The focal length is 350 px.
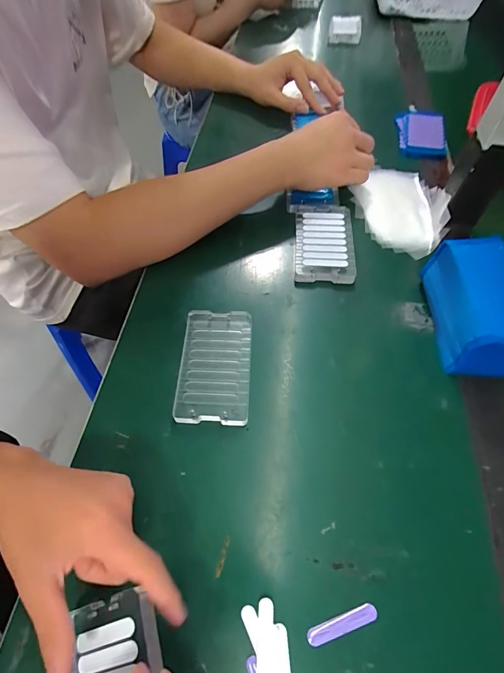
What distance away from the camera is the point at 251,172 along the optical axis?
434mm

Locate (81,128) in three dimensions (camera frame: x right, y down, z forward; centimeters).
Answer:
(-30.2, -36.1, 61.7)

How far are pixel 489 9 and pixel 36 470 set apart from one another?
1.289 metres

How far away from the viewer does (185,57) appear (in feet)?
2.088

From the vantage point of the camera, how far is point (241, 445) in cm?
31.0

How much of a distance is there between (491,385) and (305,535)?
242 millimetres

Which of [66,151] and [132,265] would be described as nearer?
[132,265]

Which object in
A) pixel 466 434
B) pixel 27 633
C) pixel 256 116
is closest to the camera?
pixel 27 633

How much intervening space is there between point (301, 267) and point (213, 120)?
40.9 cm

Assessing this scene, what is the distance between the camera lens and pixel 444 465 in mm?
302

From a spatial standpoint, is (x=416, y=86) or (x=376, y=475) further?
(x=416, y=86)

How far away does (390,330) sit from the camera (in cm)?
38.0

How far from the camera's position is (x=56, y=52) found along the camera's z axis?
53.5 cm

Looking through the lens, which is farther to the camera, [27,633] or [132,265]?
[132,265]

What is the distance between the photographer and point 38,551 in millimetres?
206

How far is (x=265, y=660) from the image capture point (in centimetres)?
22.6

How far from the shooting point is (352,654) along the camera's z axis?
0.758 feet

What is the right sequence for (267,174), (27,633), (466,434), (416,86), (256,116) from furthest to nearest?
1. (416,86)
2. (256,116)
3. (267,174)
4. (466,434)
5. (27,633)

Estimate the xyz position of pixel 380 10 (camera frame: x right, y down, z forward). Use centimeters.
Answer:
(29.5, -75.9, 88.8)

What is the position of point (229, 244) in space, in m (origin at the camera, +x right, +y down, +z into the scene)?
(-0.031, -0.115, 0.454)

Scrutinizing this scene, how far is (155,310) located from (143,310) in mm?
14

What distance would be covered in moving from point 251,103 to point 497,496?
664 millimetres

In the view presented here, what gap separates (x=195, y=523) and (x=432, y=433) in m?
0.217
